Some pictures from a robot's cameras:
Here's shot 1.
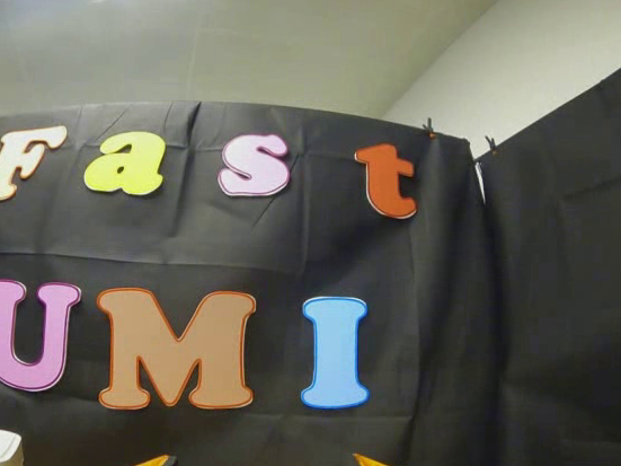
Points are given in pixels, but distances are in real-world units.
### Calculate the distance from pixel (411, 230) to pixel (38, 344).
97.4 cm

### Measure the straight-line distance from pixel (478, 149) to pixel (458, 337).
98.2 cm

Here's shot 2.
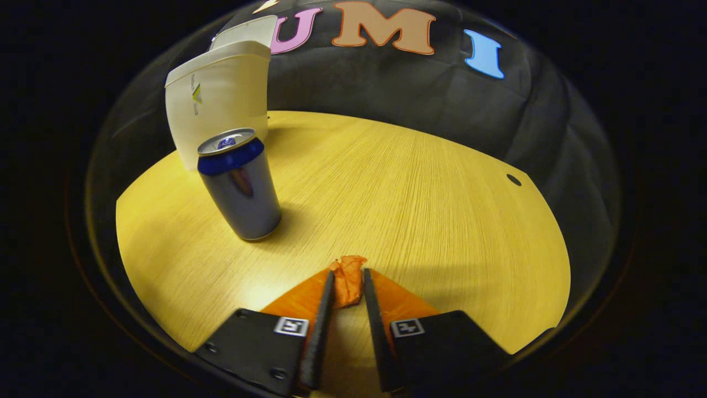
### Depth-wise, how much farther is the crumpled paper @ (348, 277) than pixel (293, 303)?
4.2 cm

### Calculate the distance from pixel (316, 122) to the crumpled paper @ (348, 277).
48.1 cm

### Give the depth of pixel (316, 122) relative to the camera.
44.6 cm

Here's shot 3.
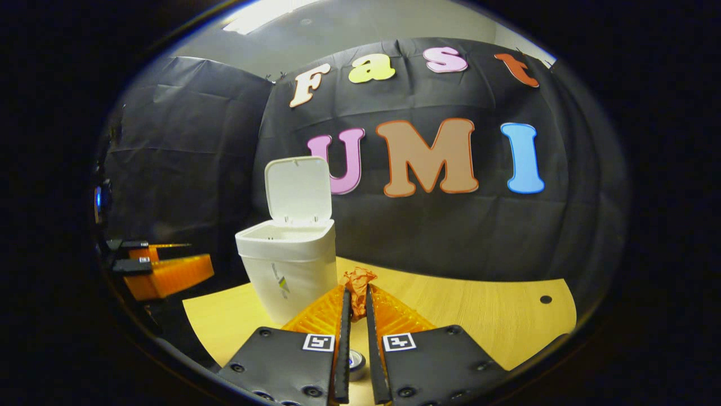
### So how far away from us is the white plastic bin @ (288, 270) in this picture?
29.3 cm

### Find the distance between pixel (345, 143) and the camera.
70.4 cm

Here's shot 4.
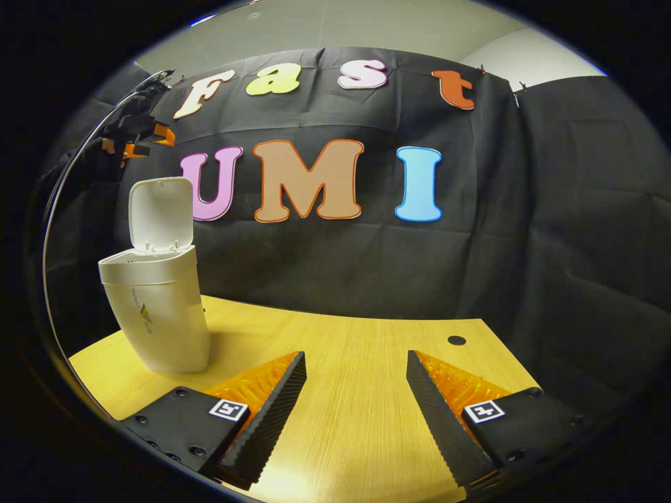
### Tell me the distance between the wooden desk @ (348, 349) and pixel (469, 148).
79.6 cm

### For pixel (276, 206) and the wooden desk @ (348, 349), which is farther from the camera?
pixel (276, 206)

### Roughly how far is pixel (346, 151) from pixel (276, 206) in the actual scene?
29.6 cm

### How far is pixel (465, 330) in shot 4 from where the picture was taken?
55.8 cm

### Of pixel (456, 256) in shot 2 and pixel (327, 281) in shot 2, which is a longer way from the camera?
pixel (456, 256) in shot 2

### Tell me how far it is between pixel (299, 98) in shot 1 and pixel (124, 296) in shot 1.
209.8 cm

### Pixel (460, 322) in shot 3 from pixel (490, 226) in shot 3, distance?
36.8 cm

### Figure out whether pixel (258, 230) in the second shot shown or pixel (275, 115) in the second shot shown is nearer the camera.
pixel (258, 230) in the second shot shown

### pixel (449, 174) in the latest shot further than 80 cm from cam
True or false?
false

